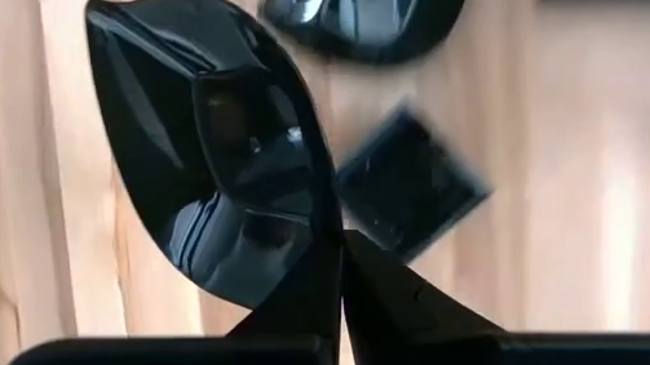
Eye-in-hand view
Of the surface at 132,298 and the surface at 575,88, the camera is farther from the surface at 132,298.
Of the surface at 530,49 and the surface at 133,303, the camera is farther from the surface at 133,303.
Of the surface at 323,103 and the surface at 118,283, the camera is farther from the surface at 118,283.
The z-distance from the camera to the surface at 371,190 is 0.224 meters.
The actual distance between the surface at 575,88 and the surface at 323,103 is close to 0.124 meters.
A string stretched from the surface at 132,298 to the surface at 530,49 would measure 0.284 meters.
